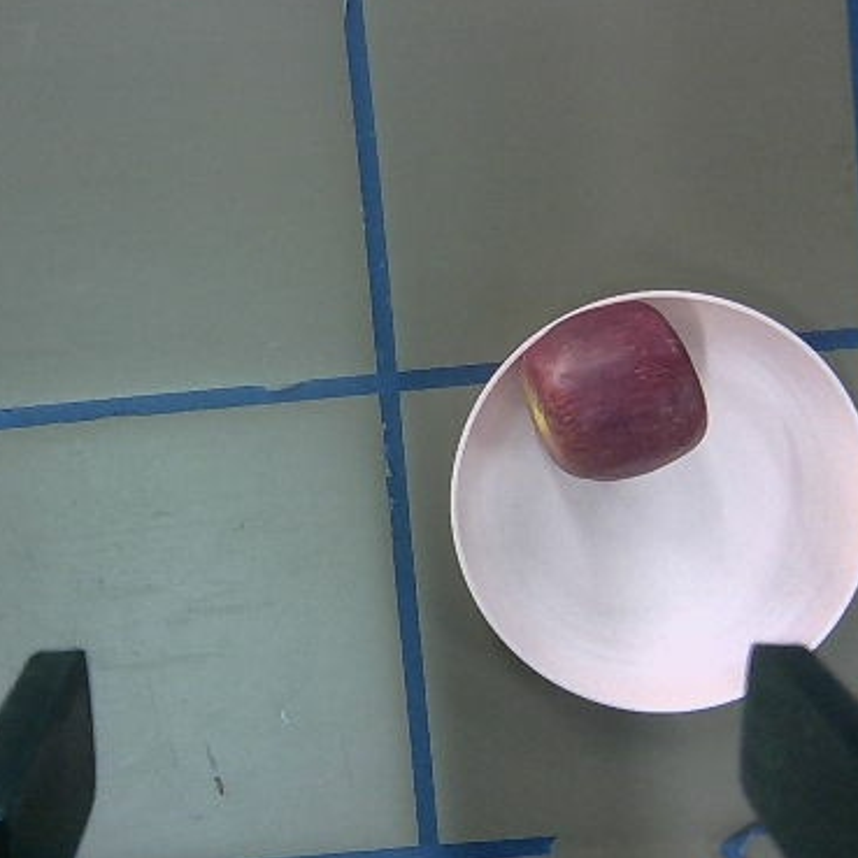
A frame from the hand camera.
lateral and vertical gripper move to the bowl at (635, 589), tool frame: Right by 125 mm / down by 121 mm
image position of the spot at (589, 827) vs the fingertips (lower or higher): Lower
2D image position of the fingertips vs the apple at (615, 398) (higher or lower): Lower
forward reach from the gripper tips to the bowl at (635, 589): 353 mm
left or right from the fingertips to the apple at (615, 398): Right
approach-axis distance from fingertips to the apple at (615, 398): 295 mm
